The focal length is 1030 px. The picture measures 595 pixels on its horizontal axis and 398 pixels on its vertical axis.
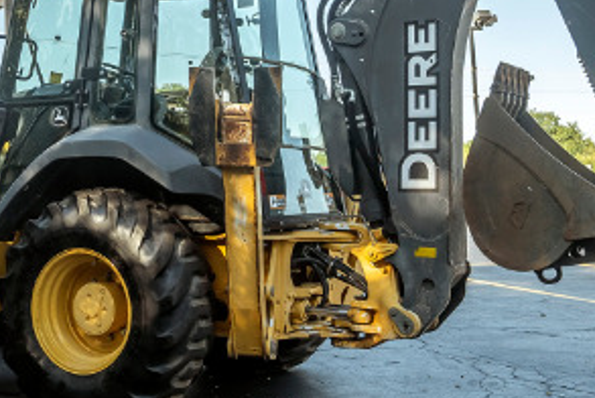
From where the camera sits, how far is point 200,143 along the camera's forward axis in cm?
556

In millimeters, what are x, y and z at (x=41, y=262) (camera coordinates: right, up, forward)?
(-1526, -386, 6091)

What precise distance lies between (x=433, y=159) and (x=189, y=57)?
1.65 meters

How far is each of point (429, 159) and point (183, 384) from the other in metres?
1.83

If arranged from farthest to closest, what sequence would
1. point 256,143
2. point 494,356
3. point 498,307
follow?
1. point 498,307
2. point 494,356
3. point 256,143

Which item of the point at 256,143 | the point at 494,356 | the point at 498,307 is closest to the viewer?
the point at 256,143

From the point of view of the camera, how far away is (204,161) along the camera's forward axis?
5.62m

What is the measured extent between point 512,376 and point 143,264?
3.48m

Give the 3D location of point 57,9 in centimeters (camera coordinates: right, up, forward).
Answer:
(-160, 127, 671)

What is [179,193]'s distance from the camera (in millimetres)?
5812

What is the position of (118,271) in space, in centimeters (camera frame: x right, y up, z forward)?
(-101, -41, 580)

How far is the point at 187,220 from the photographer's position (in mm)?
5961

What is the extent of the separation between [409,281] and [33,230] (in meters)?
2.22

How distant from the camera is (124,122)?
634 cm

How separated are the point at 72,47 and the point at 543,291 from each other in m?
9.17

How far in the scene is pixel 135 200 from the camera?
233 inches

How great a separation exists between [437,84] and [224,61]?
1317 millimetres

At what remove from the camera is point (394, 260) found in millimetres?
5805

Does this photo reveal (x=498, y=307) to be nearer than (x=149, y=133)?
No

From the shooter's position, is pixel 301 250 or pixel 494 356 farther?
pixel 494 356

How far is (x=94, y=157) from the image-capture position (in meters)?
6.14

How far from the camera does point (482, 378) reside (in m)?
7.86

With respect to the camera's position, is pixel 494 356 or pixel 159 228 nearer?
pixel 159 228
